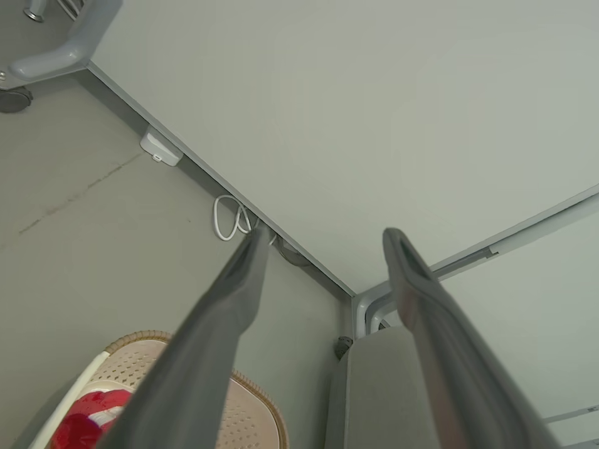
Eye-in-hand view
Operator: I want the one farther from the camera, point (47, 130) or point (125, 372).
Robot: point (47, 130)
Operator: Could you estimate how far point (138, 227) is from the camera?
Robot: 65.1 cm
Operator: How long would a straight line from point (284, 25) to point (529, 224) be?
Robot: 74.4 cm
Operator: Let me know the depth of point (309, 46).
Robot: 57.4 cm
Operator: the camera and point (270, 69) more than 40 cm apart? Answer yes or no.
Robot: yes
